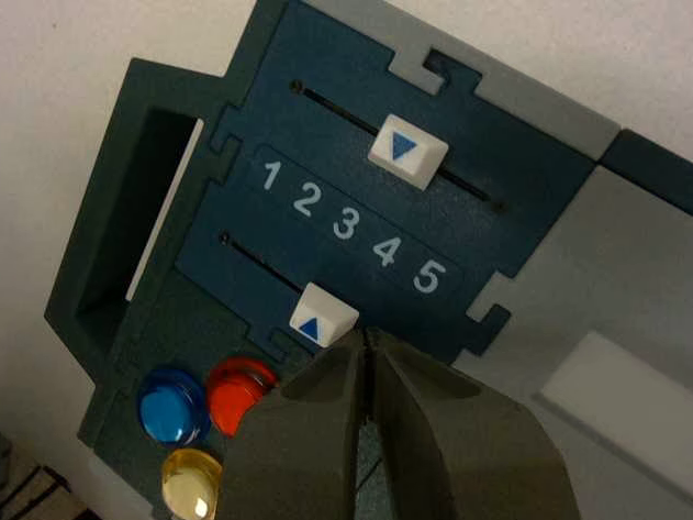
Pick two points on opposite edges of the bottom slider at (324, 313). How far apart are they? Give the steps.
Real span ≈ 1.5 cm
Opposite edges: (309, 338), (335, 297)
Span in pixels = √((335 − 309)² + (338 − 297)²) = 49 px
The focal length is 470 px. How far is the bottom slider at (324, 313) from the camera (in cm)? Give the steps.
Depth = focal length × real span / span in pixels = 470 × 1.5 / 49 = 14.4 cm
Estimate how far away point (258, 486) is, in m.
0.067
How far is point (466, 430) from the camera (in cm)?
7.4
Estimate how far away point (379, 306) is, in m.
0.144
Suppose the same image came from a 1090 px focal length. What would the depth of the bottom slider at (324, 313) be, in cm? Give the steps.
Depth = focal length × real span / span in pixels = 1090 × 1.5 / 49 = 33.4 cm
